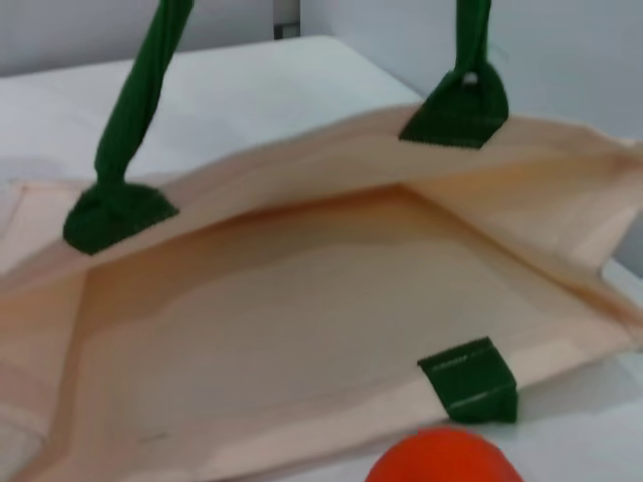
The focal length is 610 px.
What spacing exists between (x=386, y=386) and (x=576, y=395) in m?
0.104

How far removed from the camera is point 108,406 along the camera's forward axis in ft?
1.040

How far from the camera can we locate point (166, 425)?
30.8cm

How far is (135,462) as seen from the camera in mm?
291

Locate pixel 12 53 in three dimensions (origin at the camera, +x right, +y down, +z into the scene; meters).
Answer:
(-0.376, -0.225, 0.731)

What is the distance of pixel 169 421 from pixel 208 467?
0.115 ft

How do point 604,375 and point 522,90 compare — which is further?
point 522,90

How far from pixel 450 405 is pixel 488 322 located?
69 mm

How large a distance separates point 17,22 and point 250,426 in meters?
0.625

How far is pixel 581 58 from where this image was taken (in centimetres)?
47.6

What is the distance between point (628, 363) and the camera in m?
0.353

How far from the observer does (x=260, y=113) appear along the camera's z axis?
0.608m

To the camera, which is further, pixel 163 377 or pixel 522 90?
pixel 522 90

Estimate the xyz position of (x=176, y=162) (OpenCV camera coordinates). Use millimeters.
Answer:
(-131, -69, 526)

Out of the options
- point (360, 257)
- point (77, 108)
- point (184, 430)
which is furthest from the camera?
point (77, 108)

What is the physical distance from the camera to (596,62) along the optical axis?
46.4cm

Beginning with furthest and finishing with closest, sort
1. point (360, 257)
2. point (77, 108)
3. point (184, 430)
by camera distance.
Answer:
1. point (77, 108)
2. point (360, 257)
3. point (184, 430)

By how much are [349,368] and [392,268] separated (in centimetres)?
9.1

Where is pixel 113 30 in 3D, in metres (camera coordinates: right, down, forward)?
(-0.269, -0.265, 0.768)

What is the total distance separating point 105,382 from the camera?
0.330 metres

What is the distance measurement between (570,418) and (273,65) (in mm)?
528

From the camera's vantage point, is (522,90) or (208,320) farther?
(522,90)

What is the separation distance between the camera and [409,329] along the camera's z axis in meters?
0.362
